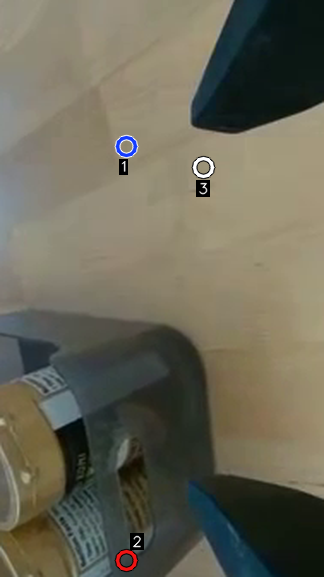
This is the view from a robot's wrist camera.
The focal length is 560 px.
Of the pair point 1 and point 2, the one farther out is point 1.
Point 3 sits twenty-five centimetres from the camera.
